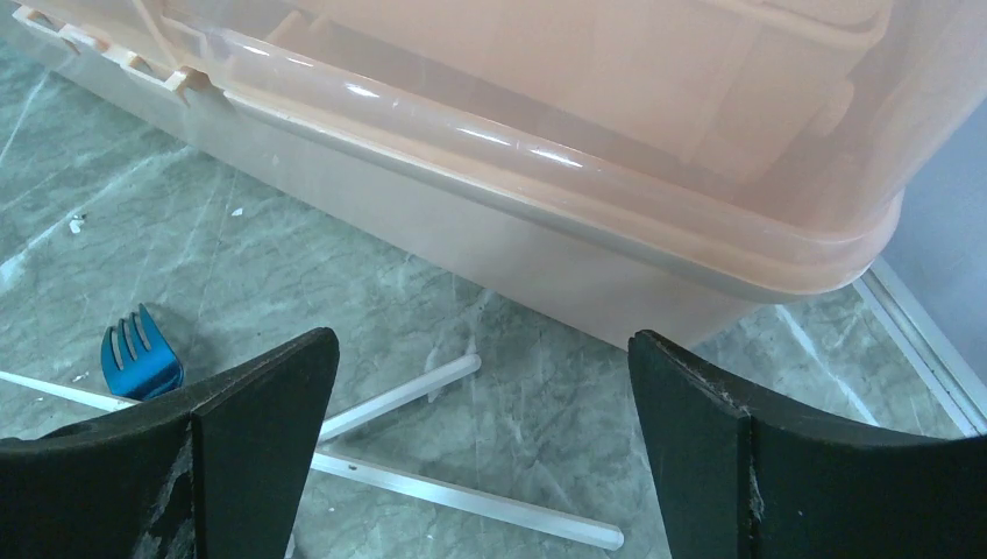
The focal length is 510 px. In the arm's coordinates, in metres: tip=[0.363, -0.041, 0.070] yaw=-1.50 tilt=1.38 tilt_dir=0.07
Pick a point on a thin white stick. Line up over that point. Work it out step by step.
Thin white stick: at (343, 422)
Going straight down, the gripper lands at: (491, 400)
Gap right in the picture ≈ -0.055 m
Gap up in the picture ≈ -0.011 m
Picture right, in the arm's axes = (cos(yaw), sin(yaw)) = (cos(-1.50), sin(-1.50)) = (0.071, -0.997)
Picture up, in the arm's axes = (-sin(yaw), cos(yaw)) = (0.997, 0.071)
Move = gap right × picture right + gap up × picture up = -0.055 × (0.071, -0.997) + (-0.011) × (0.997, 0.071) = (-0.015, 0.054) m
New position = tip + move = (0.363, -0.041) + (-0.015, 0.054) = (0.348, 0.013) m
Length of the move = √((-0.015)² + 0.054²) = 0.056 m
Lined up to begin with (within 0.02 m)? 0.056 ≥ 0.02, so no
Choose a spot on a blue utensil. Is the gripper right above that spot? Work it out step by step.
Blue utensil: at (142, 367)
Going straight down, the gripper lands at: (491, 400)
Gap right in the picture ≈ -0.131 m
Gap up in the picture ≈ 0.006 m
Picture right, in the arm's axes = (cos(yaw), sin(yaw)) = (cos(-1.50), sin(-1.50)) = (0.071, -0.997)
Picture up, in the arm's axes = (-sin(yaw), cos(yaw)) = (0.997, 0.071)
Move = gap right × picture right + gap up × picture up = -0.131 × (0.071, -0.997) + 0.006 × (0.997, 0.071) = (-0.003, 0.131) m
New position = tip + move = (0.363, -0.041) + (-0.003, 0.131) = (0.360, 0.090) m
Length of the move = √((-0.003)² + 0.131²) = 0.131 m
Lined up (within 0.02 m)? 0.131 ≥ 0.02, so no
